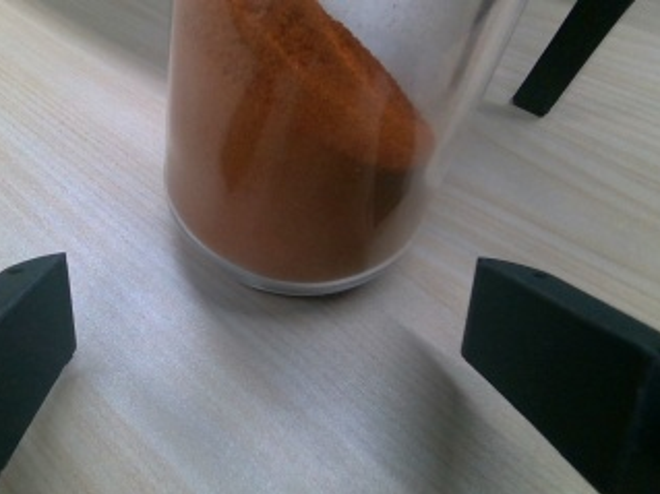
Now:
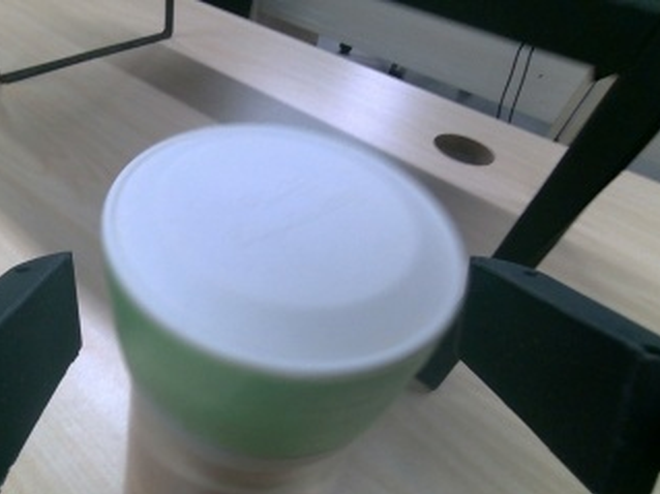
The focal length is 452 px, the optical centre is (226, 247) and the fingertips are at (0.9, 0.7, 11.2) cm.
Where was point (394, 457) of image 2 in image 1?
[503, 180]
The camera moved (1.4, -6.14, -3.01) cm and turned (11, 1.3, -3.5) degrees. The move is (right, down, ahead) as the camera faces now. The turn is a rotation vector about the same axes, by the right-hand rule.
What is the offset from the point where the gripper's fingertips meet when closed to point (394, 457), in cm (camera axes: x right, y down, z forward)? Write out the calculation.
In image 1: (503, 180)
Lens distortion: small
Without the rotation = (503, 180) rotated by (-11, -1.3, 3.5) degrees = (488, 284)
Parallax in y = 284 − 457 = -173 px
Pixels from centre = 284 − 247 = 37 px
Depth = (focal length × move down − pixels from centre × move ahead) / parallax = (452 × (-6.14) − 37 × (-3.01)) / (-173) = (-2775.28 − (-111.37)) / (-173) = -2663.91 / (-173) = 15.4 cm
Right of the camera ≈ 5.8 cm
Down from the camera ≈ 7.3 cm
Offset = (right, down, depth) − fingertips = (5.8, 7.3, 15.4) − (0.9, 0.7, 11.2) = (4.9, 6.6, 4.2) cm
Between the fingers? no
